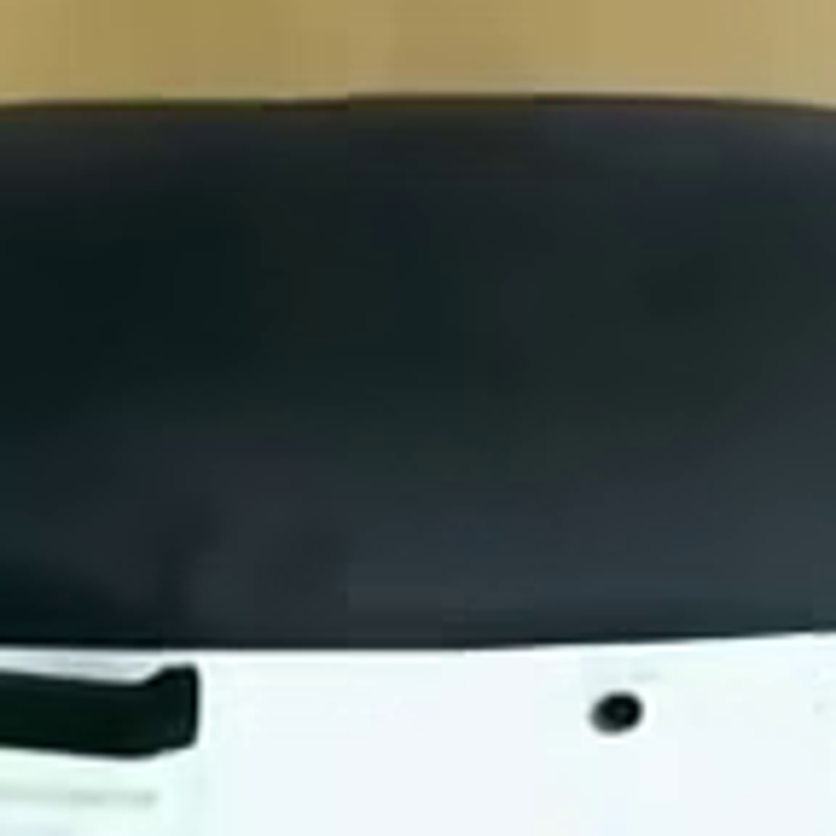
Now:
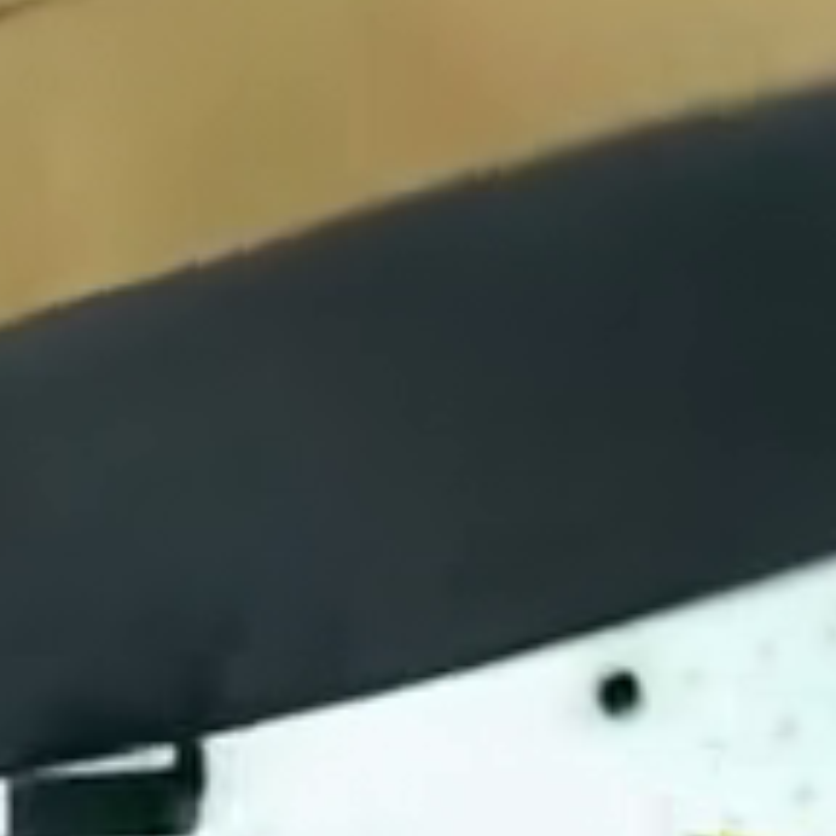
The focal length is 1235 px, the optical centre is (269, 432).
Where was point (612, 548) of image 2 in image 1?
[626, 556]
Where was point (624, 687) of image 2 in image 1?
[623, 709]
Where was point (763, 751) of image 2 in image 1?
[736, 805]
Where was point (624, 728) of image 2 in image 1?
[613, 749]
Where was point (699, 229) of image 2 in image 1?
[780, 242]
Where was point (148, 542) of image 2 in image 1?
[134, 411]
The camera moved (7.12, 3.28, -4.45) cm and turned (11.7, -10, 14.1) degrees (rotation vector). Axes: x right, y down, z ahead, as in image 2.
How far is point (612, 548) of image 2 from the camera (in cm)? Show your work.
In image 1: (626, 556)
Lens distortion: too large to triangulate
Depth by eye ≈ 34.3 cm
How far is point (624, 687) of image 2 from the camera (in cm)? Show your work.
In image 1: (623, 709)
Lens distortion: too large to triangulate
Depth by eye ≈ 31.0 cm
